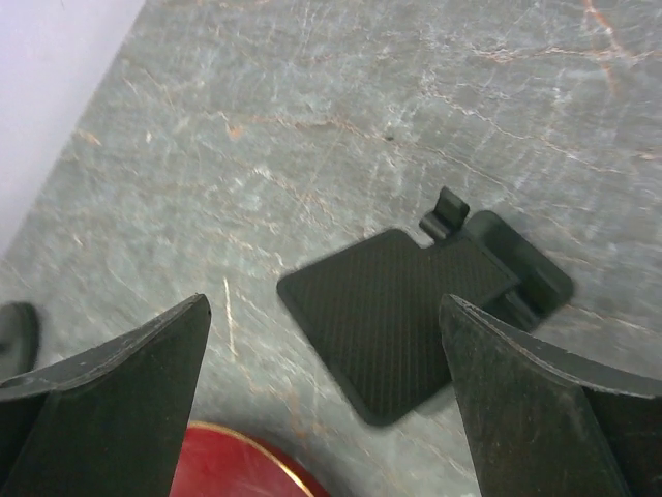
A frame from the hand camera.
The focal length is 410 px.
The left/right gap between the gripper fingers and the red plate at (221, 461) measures 79 mm left.
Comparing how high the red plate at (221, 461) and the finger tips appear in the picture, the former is lower.
